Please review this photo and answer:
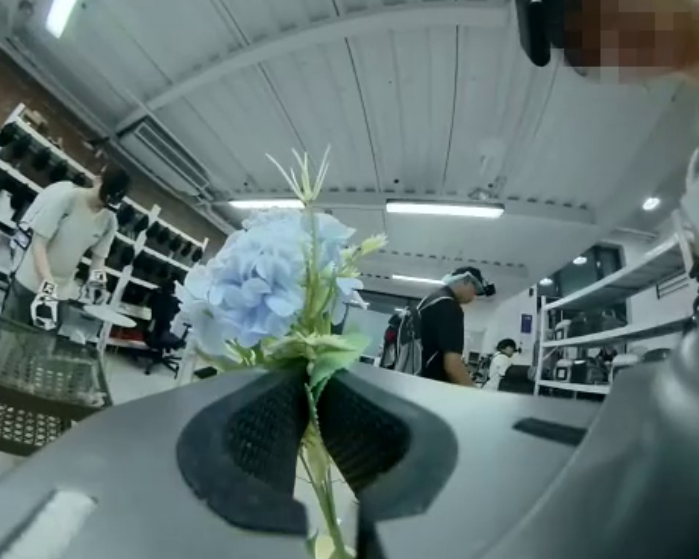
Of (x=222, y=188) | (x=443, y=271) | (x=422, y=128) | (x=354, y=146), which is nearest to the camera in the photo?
(x=422, y=128)

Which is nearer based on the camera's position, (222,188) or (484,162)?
(484,162)

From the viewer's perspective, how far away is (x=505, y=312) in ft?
15.487

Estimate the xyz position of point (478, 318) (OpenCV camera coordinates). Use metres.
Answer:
(2.758, 0.882, 4.802)

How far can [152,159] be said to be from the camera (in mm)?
2092

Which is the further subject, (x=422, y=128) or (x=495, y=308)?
(x=495, y=308)

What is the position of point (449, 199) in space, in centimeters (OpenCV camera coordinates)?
(119.5, -90.2, 254.9)

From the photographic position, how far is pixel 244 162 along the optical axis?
8.232ft

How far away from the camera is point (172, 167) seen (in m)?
2.207

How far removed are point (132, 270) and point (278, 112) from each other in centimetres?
253.5

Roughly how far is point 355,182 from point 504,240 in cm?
241.7

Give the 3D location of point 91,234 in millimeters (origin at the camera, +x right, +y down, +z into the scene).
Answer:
(-1447, -206, 791)

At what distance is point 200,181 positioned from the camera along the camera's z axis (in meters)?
2.620

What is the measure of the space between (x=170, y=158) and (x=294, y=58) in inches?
82.65

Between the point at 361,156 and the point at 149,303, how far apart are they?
10.483 feet

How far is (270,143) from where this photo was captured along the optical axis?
212.6cm

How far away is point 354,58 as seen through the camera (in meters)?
1.185

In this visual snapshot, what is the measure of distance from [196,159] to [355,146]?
211.8 cm

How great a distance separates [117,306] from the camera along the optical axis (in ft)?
6.260

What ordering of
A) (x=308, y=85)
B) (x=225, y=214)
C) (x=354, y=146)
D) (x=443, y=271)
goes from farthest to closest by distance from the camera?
(x=443, y=271)
(x=225, y=214)
(x=354, y=146)
(x=308, y=85)

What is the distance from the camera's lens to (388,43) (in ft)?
3.441

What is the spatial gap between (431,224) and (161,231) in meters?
3.734

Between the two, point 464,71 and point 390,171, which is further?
point 390,171
